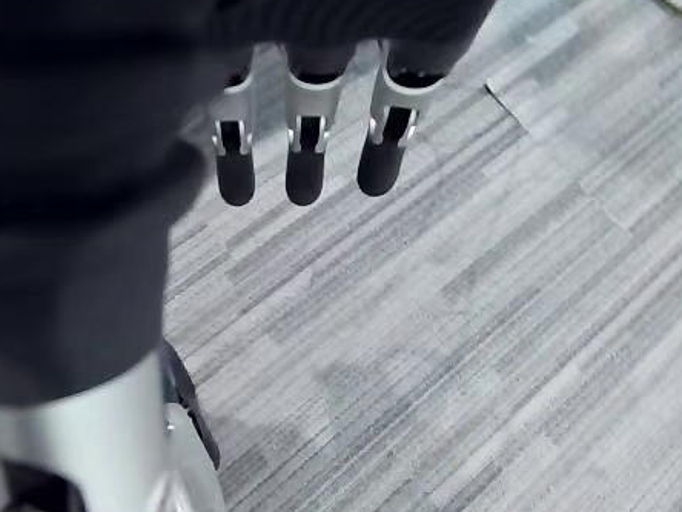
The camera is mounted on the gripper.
closer: the point at (647, 346) or the point at (300, 59) ... The point at (300, 59).
the point at (186, 320) observed depth ... 53.8 cm.
the point at (284, 491) depth (from camera) ... 48.9 cm.
3D distance between the point at (5, 239) and the point at (367, 217) ... 55.6 cm.
